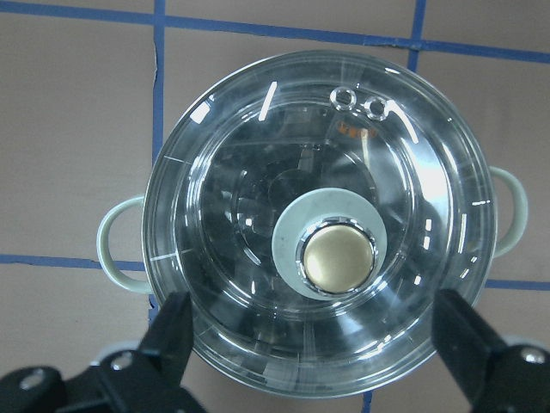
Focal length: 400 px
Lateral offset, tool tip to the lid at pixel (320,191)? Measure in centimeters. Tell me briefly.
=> Estimate: 0.9 cm right.
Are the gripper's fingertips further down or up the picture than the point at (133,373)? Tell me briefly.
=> In the picture, the gripper's fingertips appear further up.
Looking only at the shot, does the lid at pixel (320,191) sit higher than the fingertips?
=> Yes.
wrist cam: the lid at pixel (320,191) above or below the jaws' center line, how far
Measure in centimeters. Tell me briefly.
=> Nudge it 3.0 cm up.
